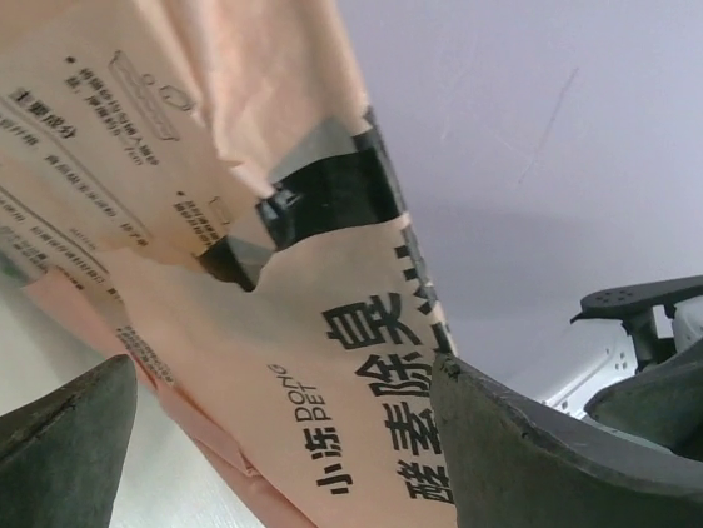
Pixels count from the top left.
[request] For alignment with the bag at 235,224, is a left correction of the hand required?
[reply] yes
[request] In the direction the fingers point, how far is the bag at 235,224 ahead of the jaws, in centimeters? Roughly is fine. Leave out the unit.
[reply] 2
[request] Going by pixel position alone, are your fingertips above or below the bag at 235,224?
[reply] below
